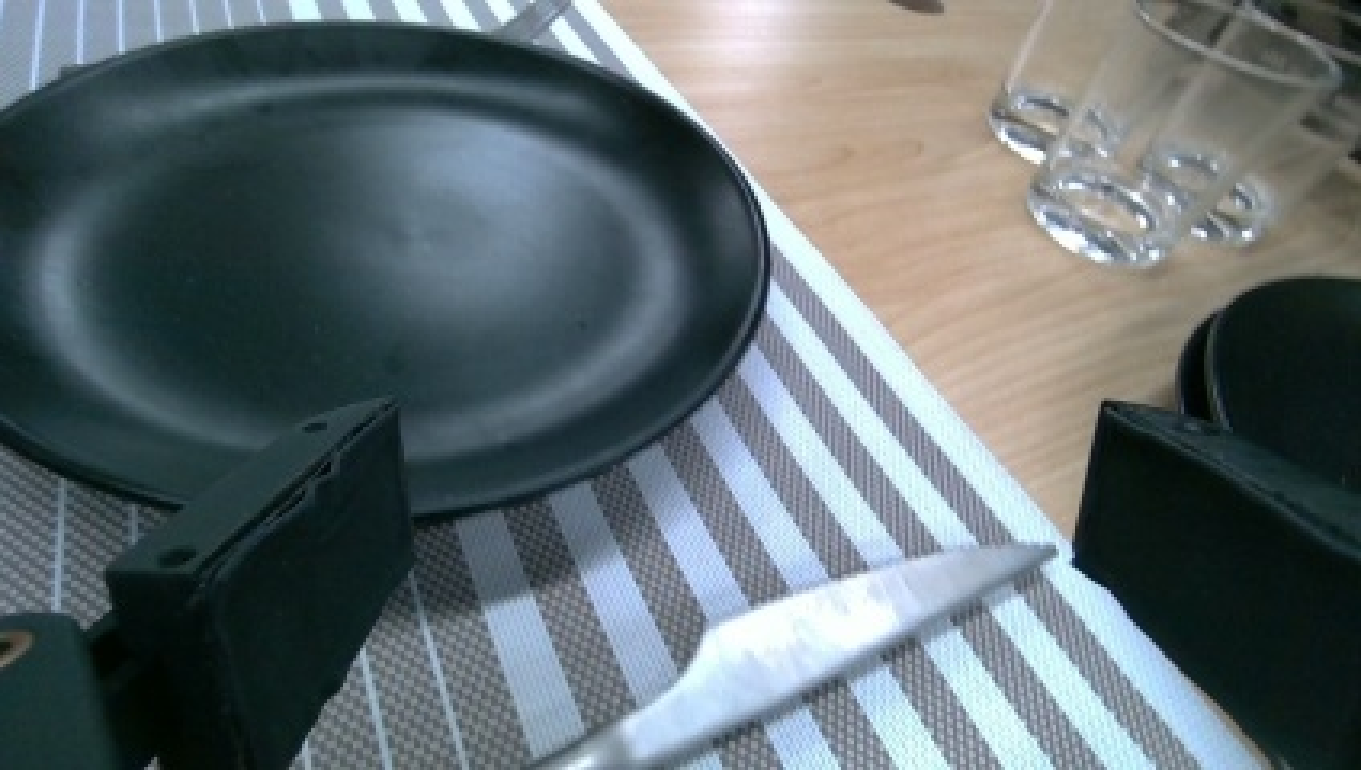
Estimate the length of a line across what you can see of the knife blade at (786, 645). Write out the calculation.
Physical span ≈ 2.0 cm
Edge pixels: (767, 606), (810, 692)
Apparent span = √((810 − 767)² + (692 − 606)²) = 96 px
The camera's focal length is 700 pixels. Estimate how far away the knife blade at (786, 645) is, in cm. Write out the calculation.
Distance = focal length × physical span / apparent span = 700 × 2.0 / 96 = 14.6 cm
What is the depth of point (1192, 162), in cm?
25.5
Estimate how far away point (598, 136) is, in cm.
25.6
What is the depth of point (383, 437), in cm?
7.8
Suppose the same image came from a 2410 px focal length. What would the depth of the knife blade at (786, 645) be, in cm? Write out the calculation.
Distance = focal length × physical span / apparent span = 2410 × 2.0 / 96 = 50.2 cm
